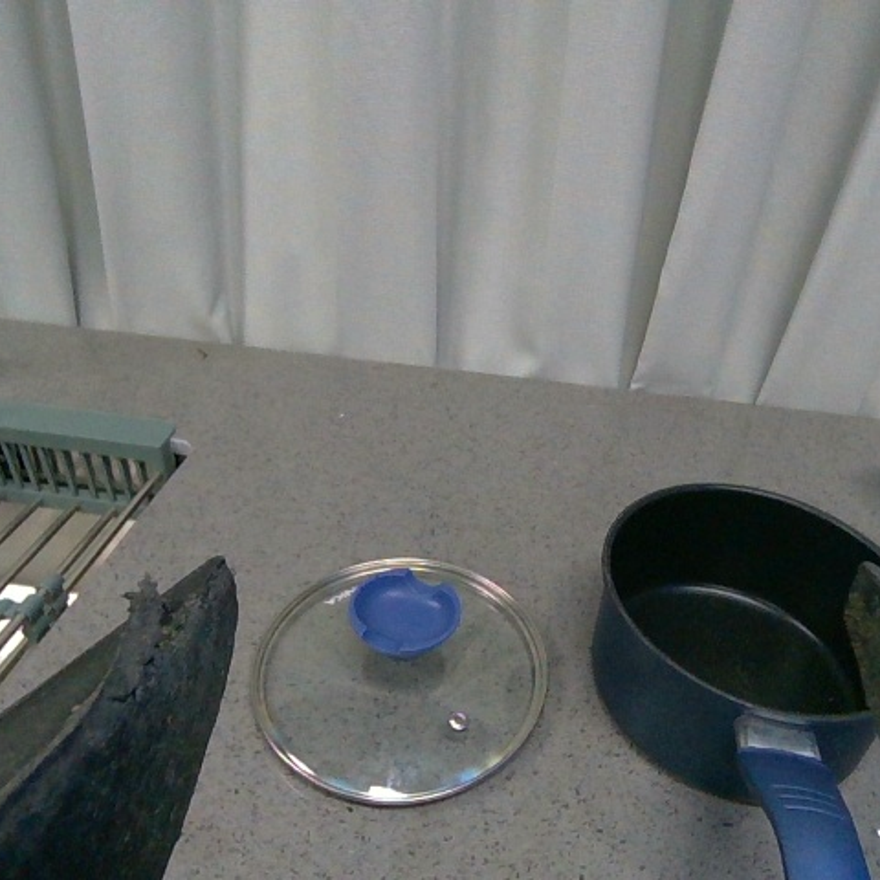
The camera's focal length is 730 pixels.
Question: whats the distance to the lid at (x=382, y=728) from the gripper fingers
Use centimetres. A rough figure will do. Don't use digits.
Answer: Thirty-two centimetres.

